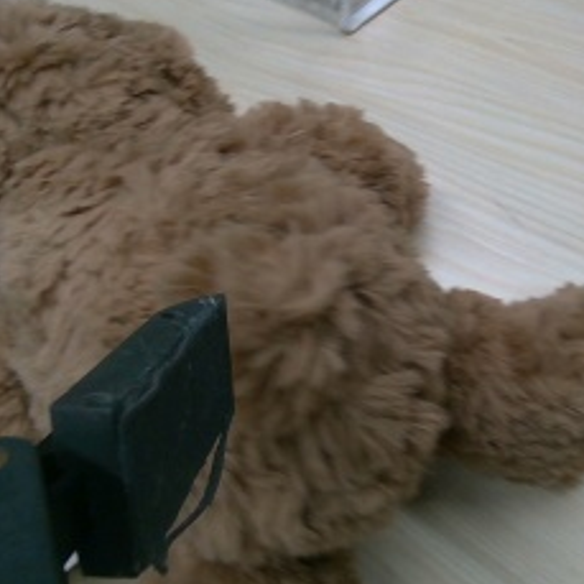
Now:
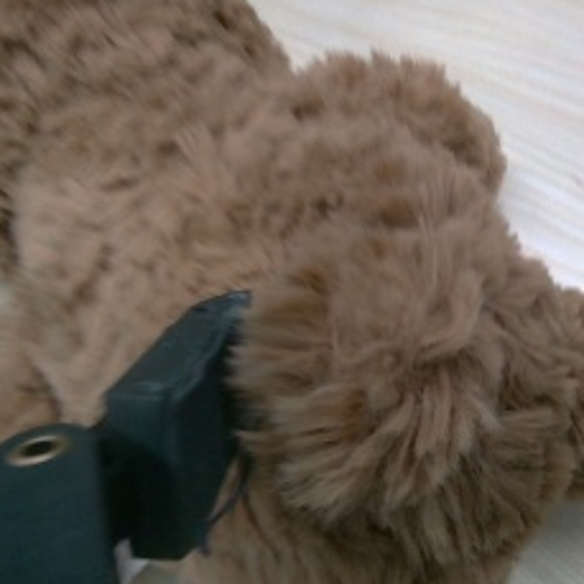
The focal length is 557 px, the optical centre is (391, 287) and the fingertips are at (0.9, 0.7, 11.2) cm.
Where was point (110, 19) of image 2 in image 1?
[73, 81]
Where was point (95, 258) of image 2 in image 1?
[56, 270]
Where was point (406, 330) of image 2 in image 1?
[272, 298]
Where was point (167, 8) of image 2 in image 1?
[122, 71]
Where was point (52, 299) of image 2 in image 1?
[21, 306]
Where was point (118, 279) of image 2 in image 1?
[74, 285]
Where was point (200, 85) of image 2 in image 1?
[146, 132]
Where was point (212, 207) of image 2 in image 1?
[147, 225]
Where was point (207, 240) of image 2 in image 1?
[145, 251]
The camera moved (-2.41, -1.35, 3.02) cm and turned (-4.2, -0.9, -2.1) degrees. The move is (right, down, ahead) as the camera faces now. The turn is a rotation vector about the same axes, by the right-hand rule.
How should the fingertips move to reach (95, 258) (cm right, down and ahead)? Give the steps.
In image 1: (56, 270)
Lens distortion: small
With the camera's turn undone = (56, 270) rotated by (4.2, 0.9, 2.1) degrees = (68, 217)
Shift in y = 217 - 258 = -41 px
Pixels from centre = 217 - 287 = -70 px
Depth = (focal length × move down - pixels from centre × move ahead) / shift = (557 × (-1.35) - (-70) × 3.02) / (-41) = (-751.95 - (-211.4)) / (-41) = -540.55 / (-41) = 13.2 cm
Right of the camera = (x - centre x) × depth / focal length = (95 - 391) × 13.2 / 557 = -7.0 cm
Down from the camera = (y - centre y) × depth / focal length = (258 - 287) × 13.2 / 557 = -0.7 cm
Offset = (right, down, depth) - fingertips = (-7.0, -0.7, 13.2) - (0.9, 0.7, 11.2) = (-7.9, -1.4, 2.0) cm
Between the fingers? no
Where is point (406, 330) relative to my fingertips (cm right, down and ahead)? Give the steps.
In image 1: (272, 298)
Lens distortion: small
With the camera's turn undone = (272, 298) rotated by (4.2, 0.9, 2.1) degrees = (281, 253)
Shift in x = 281 - 406 = -125 px
Pixels from centre = 281 - 391 = -110 px
Depth = (focal length × move right - pixels from centre × move ahead) / shift = (557 × (-2.41) - (-110) × 3.02) / (-125) = (-1342.37 - (-332.2)) / (-125) = -1010.17 / (-125) = 8.1 cm
Right of the camera = (x - centre x) × depth / focal length = (406 - 391) × 8.1 / 557 = 0.2 cm
Down from the camera = (y - centre y) × depth / focal length = (330 - 287) × 8.1 / 557 = 0.6 cm
Offset = (right, down, depth) - fingertips = (0.2, 0.6, 8.1) - (0.9, 0.7, 11.2) = (-0.7, -0.1, -3.1) cm
Between the fingers? maybe
